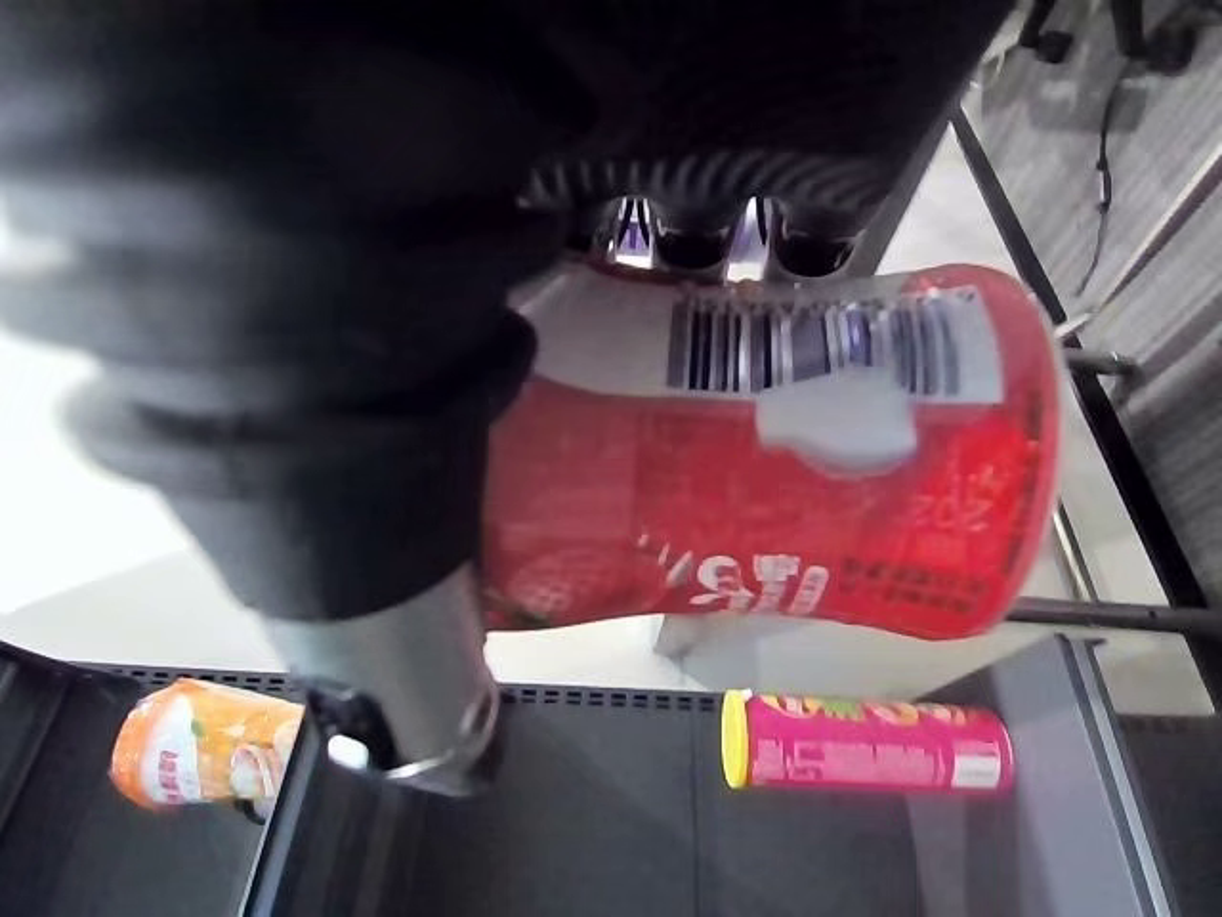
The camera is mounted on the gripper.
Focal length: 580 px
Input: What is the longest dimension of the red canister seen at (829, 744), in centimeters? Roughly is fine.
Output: roughly 23 centimeters
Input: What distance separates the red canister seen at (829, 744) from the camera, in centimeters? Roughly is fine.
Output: roughly 46 centimeters
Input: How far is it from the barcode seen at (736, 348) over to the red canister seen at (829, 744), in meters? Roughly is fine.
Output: roughly 0.47 meters
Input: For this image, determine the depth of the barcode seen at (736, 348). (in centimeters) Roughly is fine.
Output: roughly 8 centimeters
